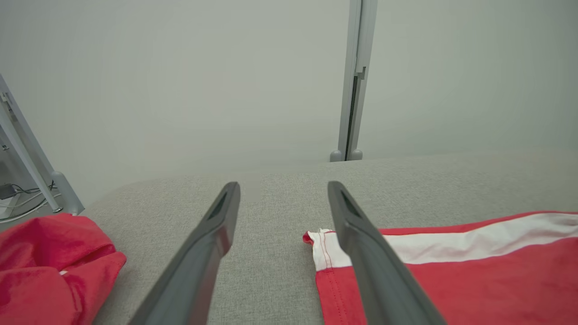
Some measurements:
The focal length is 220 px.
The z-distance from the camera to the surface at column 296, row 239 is 25.7 cm.
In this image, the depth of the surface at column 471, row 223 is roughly 25.7 cm.
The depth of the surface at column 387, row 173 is 38.5 cm.
